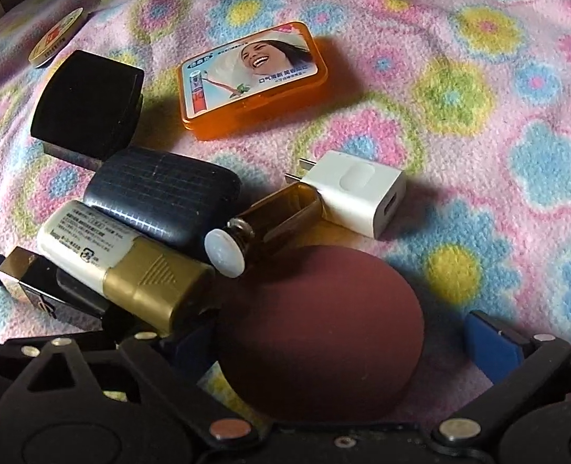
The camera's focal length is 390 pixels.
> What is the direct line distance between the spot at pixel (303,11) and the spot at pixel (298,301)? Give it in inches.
7.9in.
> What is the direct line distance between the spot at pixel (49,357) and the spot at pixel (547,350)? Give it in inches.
4.6in.
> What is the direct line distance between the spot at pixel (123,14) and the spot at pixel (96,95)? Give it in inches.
4.6in.
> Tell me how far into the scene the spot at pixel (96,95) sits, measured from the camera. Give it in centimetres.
20.3cm.
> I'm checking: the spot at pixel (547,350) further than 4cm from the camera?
Yes.
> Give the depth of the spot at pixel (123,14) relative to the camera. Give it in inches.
10.5in.
